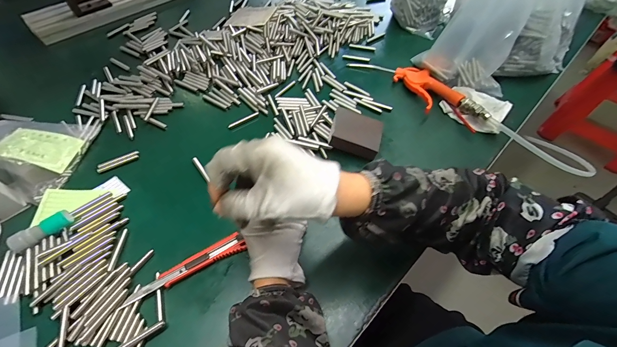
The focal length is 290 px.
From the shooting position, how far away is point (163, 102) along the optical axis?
0.523m

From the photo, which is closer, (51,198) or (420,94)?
(51,198)

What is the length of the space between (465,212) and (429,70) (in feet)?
1.283

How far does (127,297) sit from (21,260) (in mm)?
153

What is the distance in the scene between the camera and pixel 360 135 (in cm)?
44.5

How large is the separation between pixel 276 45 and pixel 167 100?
10.23 inches

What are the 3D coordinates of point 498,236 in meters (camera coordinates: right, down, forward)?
(0.177, 0.059, 0.267)

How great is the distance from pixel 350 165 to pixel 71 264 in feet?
1.282

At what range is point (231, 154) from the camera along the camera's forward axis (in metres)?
0.220

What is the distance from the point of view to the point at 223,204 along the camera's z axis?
0.234m

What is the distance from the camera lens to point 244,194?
22.9cm

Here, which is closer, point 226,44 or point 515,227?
point 515,227

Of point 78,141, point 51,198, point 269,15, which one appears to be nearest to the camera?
point 51,198

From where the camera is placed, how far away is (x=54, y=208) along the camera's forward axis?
402 millimetres

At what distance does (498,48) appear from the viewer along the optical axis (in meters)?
0.534

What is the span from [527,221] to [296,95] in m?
0.416

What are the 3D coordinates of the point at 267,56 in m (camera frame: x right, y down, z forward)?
(-0.088, -0.250, 0.614)

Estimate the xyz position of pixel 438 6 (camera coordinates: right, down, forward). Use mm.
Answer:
(290, -372, 639)

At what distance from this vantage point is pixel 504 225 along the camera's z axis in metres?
0.263

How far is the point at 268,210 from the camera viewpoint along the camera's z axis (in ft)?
0.734

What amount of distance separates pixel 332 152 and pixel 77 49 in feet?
1.994

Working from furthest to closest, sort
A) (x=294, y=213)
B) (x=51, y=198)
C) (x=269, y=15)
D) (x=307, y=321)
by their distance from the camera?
(x=269, y=15) > (x=51, y=198) > (x=307, y=321) > (x=294, y=213)

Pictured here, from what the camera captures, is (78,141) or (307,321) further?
(78,141)
